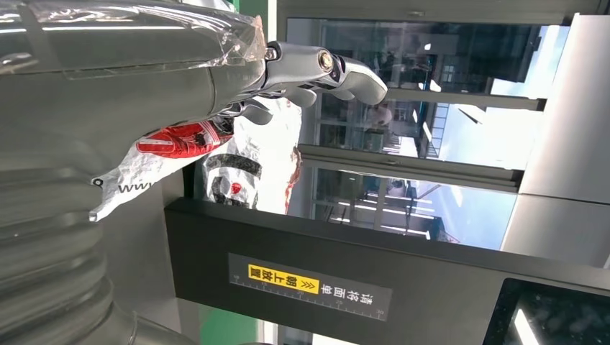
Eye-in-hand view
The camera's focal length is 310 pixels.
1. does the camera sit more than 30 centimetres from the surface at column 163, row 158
No
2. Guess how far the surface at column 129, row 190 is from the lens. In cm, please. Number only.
15.8
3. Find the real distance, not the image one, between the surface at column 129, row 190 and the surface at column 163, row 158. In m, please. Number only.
0.024
